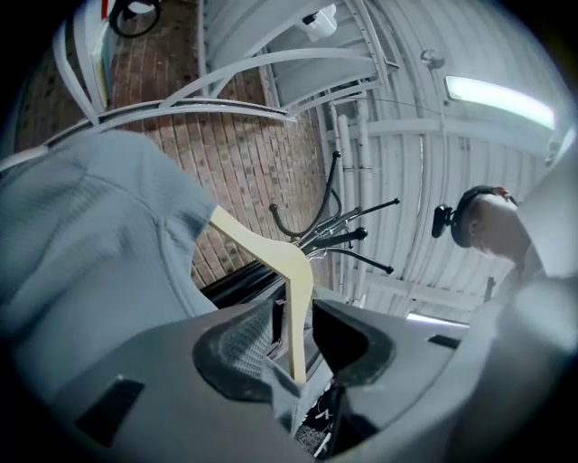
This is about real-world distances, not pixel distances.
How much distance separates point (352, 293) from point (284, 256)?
214.8 cm

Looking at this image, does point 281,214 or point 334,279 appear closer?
point 281,214

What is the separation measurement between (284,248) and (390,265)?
2.09 metres

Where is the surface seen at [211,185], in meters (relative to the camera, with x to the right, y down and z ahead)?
(-0.357, -0.216, 0.554)

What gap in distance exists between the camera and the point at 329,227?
36.8cm

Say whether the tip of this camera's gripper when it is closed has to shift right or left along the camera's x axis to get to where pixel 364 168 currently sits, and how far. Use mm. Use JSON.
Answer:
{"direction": "right", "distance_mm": 644}

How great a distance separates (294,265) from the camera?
17.9cm

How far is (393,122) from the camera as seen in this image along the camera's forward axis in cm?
84.1

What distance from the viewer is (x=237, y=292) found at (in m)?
0.19

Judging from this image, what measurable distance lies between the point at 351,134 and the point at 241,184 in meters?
1.23

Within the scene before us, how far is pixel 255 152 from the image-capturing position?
690 mm

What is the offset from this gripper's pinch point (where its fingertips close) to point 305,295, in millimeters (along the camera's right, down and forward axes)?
(14, 35, 74)

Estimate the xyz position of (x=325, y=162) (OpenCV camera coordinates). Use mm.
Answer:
(369, -741, 1312)

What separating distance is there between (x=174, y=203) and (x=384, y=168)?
1.75 meters

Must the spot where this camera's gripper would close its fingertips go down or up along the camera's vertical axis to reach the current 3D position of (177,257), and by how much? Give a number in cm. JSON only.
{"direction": "up", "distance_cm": 3.3}

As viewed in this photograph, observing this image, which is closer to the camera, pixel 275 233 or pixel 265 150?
pixel 265 150

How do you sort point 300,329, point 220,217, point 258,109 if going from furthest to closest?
point 258,109 → point 300,329 → point 220,217

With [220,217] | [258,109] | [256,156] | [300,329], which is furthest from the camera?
[256,156]

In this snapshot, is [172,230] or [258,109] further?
[258,109]

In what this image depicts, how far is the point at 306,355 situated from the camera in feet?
1.04

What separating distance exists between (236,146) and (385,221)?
171.1 cm

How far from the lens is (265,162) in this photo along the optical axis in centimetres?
76.2

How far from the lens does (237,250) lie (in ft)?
2.33

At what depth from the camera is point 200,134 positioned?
45.7 cm

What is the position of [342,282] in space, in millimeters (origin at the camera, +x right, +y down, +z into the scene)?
(754, 711, 1830)

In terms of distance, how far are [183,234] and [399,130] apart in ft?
5.27

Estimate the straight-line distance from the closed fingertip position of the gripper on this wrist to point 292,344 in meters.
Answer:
0.11
